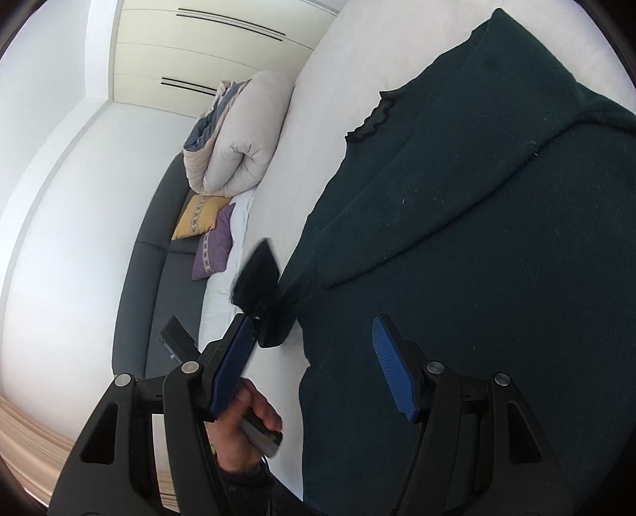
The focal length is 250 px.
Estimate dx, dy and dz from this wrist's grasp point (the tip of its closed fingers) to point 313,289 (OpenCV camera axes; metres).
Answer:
(0.007, 0.019, 0.344)

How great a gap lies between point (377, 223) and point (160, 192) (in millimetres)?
2335

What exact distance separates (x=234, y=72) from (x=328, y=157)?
2.461 m

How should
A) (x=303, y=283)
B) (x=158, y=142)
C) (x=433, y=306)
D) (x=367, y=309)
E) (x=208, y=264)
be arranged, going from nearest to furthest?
(x=433, y=306), (x=367, y=309), (x=303, y=283), (x=208, y=264), (x=158, y=142)

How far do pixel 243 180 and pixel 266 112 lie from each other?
0.435 metres

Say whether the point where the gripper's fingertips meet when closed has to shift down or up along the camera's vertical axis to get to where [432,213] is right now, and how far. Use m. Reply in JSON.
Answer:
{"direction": "up", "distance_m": 0.087}

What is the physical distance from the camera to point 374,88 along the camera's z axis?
507mm

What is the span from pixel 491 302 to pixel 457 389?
146mm

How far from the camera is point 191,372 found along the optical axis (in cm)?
7.6

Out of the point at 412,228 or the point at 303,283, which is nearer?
the point at 412,228

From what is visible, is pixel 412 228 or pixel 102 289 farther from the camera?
pixel 102 289

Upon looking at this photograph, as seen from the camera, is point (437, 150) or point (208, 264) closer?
point (437, 150)

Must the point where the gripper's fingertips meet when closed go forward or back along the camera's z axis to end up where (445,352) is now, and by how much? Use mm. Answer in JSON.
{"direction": "forward", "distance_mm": 69}

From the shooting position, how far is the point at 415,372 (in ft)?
0.253

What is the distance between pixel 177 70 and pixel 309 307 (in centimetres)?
320.6

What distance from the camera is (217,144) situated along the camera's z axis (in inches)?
48.80

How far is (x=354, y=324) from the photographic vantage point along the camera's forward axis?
35.3 centimetres

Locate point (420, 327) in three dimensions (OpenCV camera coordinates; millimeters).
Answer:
(118, 71, 237)

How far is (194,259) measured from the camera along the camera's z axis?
6.083ft

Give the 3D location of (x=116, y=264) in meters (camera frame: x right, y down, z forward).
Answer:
(-1.954, 0.033, 1.932)

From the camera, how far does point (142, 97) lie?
2.229m

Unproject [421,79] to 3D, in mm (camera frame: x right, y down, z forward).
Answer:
(169, -272, 266)

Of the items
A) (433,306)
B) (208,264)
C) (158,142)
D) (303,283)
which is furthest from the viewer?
(158,142)

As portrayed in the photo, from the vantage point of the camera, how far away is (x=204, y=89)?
2.272m

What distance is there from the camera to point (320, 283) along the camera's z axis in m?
0.450

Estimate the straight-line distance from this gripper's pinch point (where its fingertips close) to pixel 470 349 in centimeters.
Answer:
15.6

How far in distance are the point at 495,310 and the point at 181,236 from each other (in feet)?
6.665
